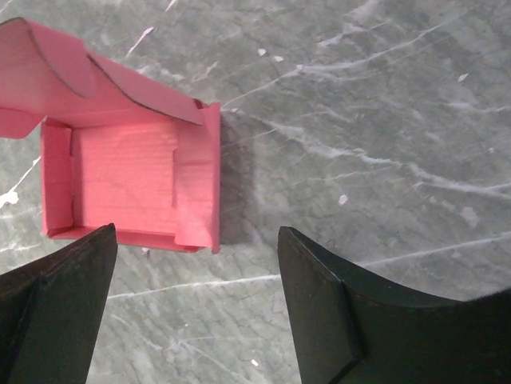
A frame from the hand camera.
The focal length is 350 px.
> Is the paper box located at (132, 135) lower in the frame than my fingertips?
No.
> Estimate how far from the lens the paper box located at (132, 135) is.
9.3 inches.
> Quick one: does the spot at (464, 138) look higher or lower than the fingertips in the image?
Higher.
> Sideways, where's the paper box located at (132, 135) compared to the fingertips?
Left 1.9 inches.
